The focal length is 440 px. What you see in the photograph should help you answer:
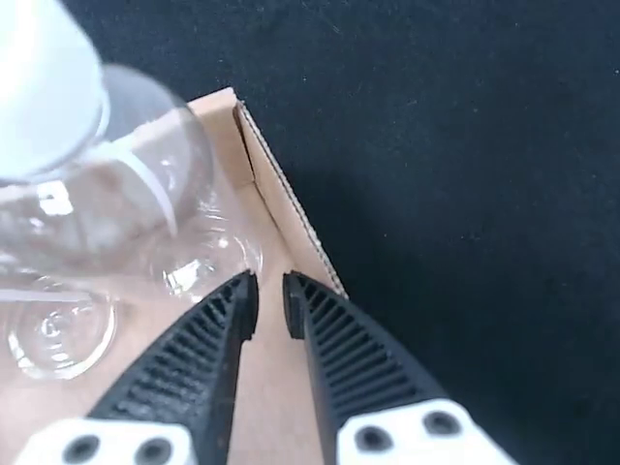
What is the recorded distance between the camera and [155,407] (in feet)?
0.279

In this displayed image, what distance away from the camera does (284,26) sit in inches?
8.24

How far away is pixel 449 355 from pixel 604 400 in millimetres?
59

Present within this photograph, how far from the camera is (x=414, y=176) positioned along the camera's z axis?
18.7cm

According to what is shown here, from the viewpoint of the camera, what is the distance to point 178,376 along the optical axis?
92 mm

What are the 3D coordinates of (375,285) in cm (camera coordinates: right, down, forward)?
(2.9, 2.3, 17.7)

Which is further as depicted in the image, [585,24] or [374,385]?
[585,24]

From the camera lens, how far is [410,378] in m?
0.090

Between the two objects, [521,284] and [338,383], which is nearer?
[338,383]

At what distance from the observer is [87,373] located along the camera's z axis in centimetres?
16.4

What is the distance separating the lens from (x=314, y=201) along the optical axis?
0.614 feet

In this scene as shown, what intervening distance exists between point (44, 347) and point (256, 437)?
0.086 meters

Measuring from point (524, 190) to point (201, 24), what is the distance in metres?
0.165

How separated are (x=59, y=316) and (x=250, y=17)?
0.156 metres

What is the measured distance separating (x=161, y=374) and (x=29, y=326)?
0.105 m

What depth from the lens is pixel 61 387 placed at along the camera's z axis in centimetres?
16.4

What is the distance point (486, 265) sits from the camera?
0.581ft

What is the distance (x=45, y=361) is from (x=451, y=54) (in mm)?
211

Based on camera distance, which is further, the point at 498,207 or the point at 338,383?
the point at 498,207

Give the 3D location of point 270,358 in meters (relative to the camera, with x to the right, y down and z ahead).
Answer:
(-0.013, 0.050, 0.166)

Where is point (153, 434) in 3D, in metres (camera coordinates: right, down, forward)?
(-0.026, 0.036, 0.076)
